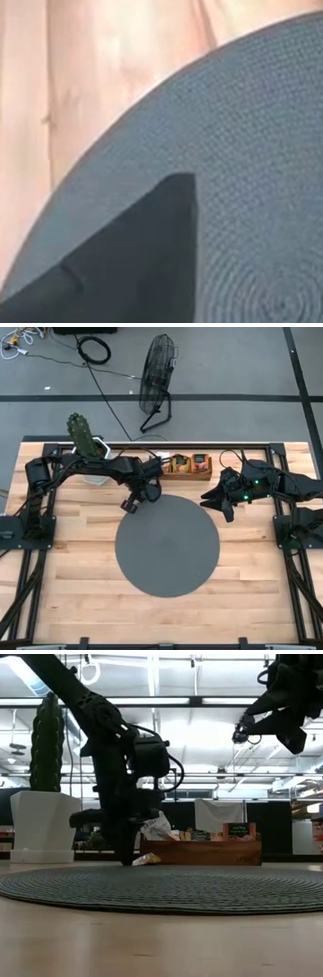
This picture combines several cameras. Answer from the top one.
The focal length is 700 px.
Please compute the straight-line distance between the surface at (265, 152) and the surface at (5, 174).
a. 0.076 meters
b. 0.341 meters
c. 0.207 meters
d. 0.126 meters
c.
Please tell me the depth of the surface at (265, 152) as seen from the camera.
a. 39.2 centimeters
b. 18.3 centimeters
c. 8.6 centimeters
a.
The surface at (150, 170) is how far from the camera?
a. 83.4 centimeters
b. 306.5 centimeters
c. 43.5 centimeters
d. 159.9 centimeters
c.
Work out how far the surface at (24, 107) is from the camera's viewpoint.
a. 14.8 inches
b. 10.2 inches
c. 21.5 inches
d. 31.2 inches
c.
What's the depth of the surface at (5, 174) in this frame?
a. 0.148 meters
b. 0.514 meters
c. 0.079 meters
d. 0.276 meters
b.
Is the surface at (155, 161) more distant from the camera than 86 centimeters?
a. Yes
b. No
b.
